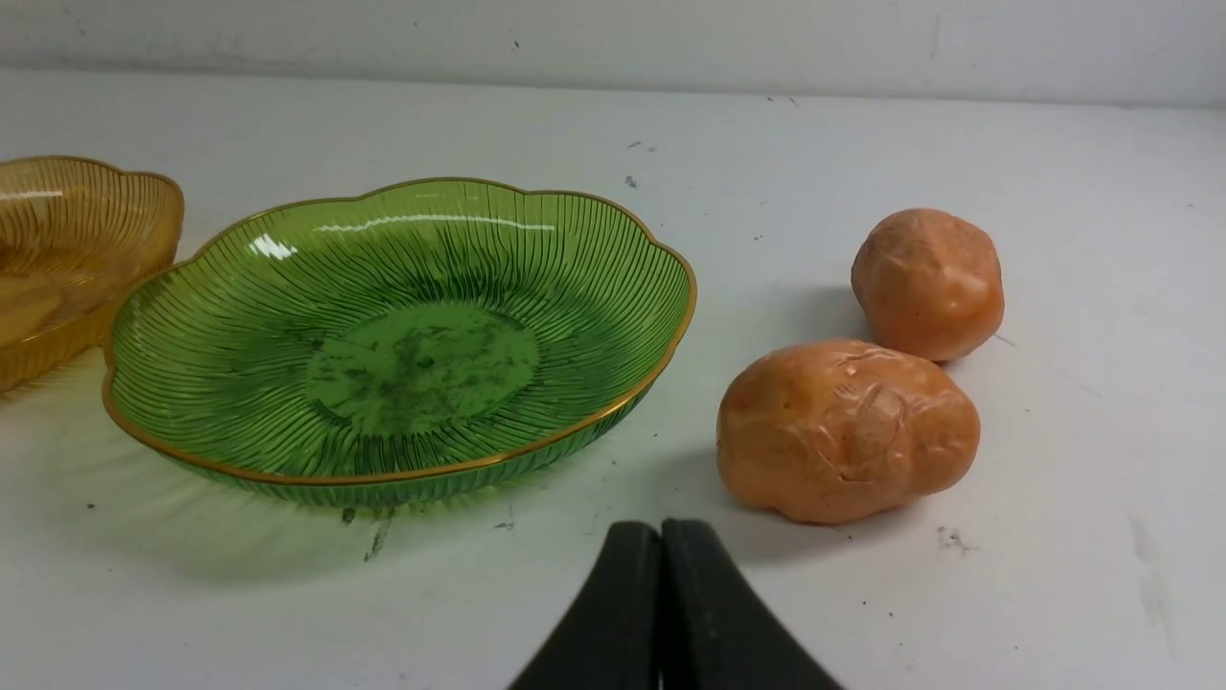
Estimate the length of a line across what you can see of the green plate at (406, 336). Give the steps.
Actual size ~ 23.5 cm
Edge pixels: (103, 400), (696, 290)
Size in pixels = sqrt((696 - 103)**2 + (400 - 290)**2) = 603 px
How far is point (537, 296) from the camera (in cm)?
45.4
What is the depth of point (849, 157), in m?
0.628
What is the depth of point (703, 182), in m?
0.593
